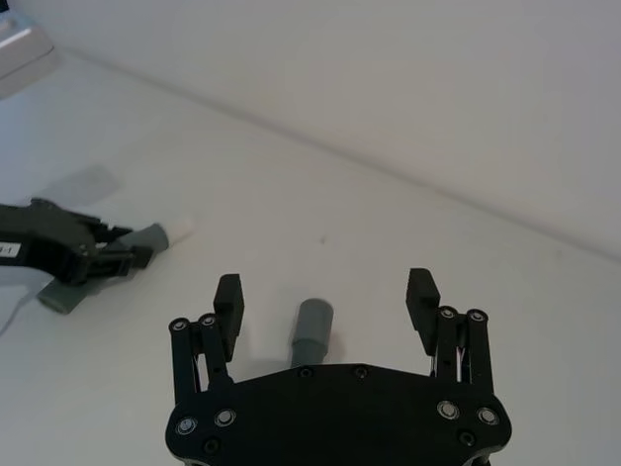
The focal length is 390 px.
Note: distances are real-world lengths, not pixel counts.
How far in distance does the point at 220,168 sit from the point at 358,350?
0.877 ft

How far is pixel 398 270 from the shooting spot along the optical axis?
361 mm

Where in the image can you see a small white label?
(2, 248)

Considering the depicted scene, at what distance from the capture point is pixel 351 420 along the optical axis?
0.101 m

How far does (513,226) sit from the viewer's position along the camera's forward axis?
0.414 meters

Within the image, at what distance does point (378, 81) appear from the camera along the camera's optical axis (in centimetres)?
39.0

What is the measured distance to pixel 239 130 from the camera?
50.0cm

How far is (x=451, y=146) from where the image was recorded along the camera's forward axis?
0.396 metres

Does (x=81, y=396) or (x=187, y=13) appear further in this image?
(x=187, y=13)

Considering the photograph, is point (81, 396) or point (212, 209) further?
point (212, 209)

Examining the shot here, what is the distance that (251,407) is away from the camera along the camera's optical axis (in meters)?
0.105

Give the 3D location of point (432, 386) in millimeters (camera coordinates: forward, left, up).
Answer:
(110, -35, -44)

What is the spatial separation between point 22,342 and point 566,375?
1.318 feet

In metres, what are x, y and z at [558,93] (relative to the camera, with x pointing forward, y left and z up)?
(0.326, -0.210, 0.118)

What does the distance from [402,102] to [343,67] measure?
0.231 ft

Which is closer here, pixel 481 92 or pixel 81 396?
pixel 81 396

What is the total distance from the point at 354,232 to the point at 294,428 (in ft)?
1.009

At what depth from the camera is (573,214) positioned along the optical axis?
380mm
